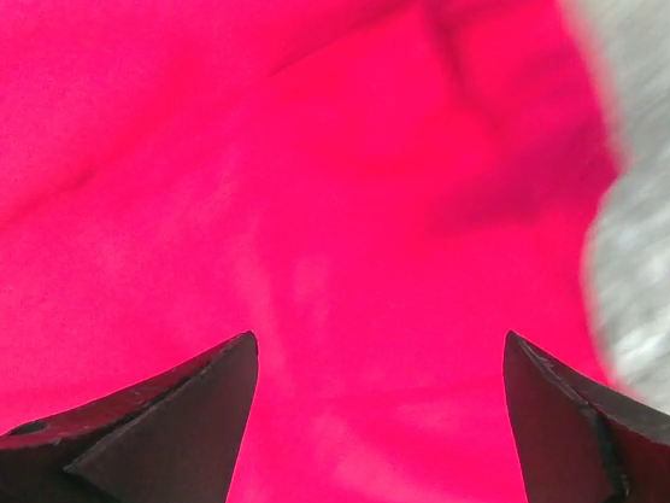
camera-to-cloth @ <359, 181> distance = 21.7 cm
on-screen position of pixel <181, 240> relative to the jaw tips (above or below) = Above
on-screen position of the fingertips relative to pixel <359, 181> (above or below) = Below
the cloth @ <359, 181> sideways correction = Left by 1.2 cm
